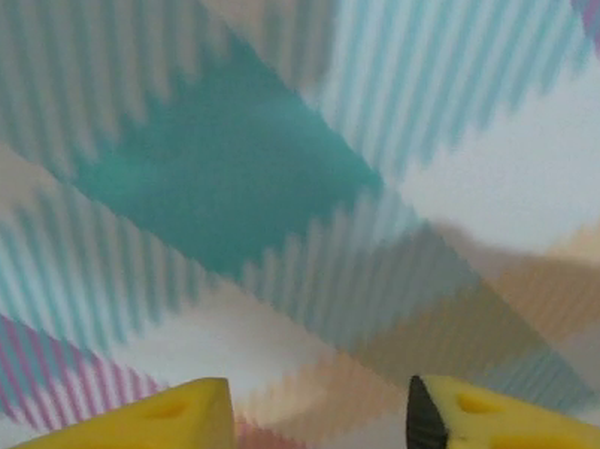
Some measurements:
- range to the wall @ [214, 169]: 0.215 m
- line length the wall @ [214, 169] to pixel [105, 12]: 0.068 m
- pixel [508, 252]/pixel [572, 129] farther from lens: Pixel [508, 252]
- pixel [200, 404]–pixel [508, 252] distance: 0.218 m
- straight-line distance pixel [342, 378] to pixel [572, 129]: 0.192 m
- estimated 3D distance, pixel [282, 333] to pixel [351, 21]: 0.173 m
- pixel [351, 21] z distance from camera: 0.176 m
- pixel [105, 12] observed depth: 0.166 m
